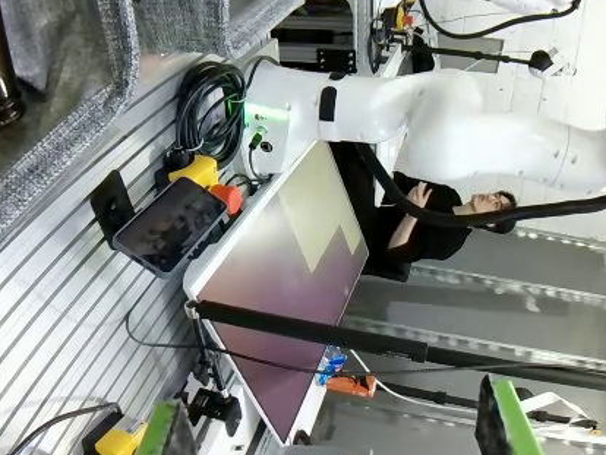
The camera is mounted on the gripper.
Give me the depth of the spot at (319, 59).
A) 1.9 meters
B) 1.1 meters
Answer:
A
In terms of distance from the camera, does the spot at (287, 436) exceed the spot at (559, 258)?
A) No
B) Yes
Answer:
A
how far is it the spot at (529, 76) to the spot at (559, 258)
A) 1.5 meters
B) 2.3 meters
C) 3.7 meters
Answer:
A
Which is at a greater distance from the camera, the spot at (529, 76) or the spot at (139, 192)?
A) the spot at (139, 192)
B) the spot at (529, 76)
Answer:
B
I want to know how far the spot at (313, 35) is from the camera.
A) 2.1 meters
B) 3.2 meters
Answer:
A
Depth of the spot at (545, 278) from the viewer?
A) 3.6 meters
B) 1.7 meters
Answer:
A
Taking depth into account, what's the distance between the spot at (287, 436) and the spot at (139, 192)?
A) 0.5 meters
B) 1.1 meters
C) 0.3 meters
Answer:
A
Judging from the image, how far is the spot at (313, 35) from the spot at (545, 278)?
A) 2.6 meters
B) 11.9 meters
C) 7.2 meters
D) 4.3 meters
Answer:
A
